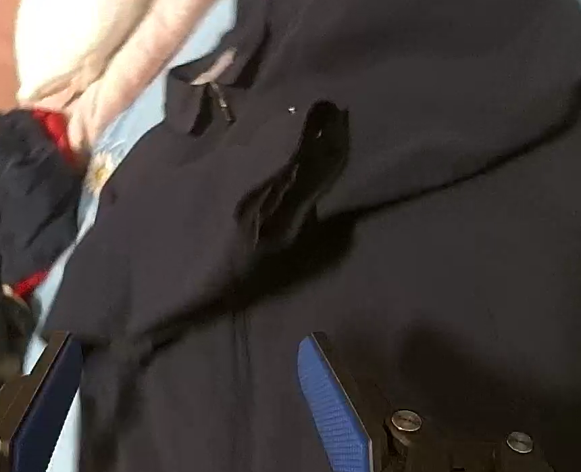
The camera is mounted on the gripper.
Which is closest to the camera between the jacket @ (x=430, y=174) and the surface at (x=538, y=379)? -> the surface at (x=538, y=379)
